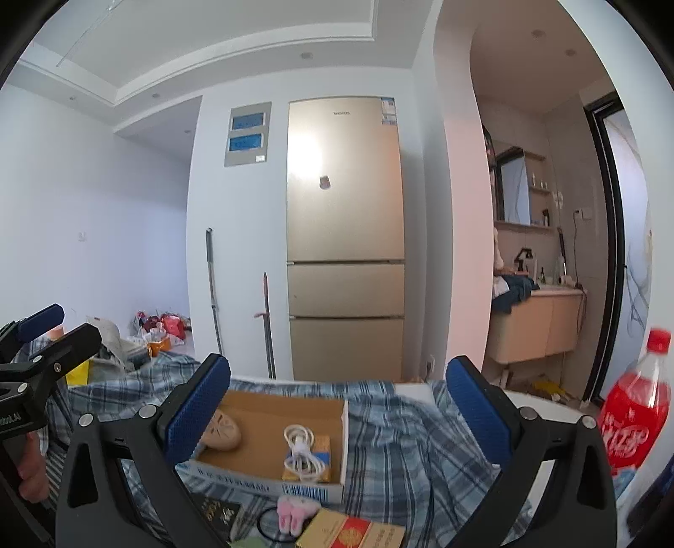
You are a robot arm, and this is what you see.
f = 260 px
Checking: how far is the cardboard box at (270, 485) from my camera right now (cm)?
about 20.6 cm
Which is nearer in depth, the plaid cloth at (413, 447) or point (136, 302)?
the plaid cloth at (413, 447)
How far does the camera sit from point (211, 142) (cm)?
about 159.6 cm
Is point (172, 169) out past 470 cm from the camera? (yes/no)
no
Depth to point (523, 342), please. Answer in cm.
about 115.4 cm
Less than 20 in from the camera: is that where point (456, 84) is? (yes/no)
no
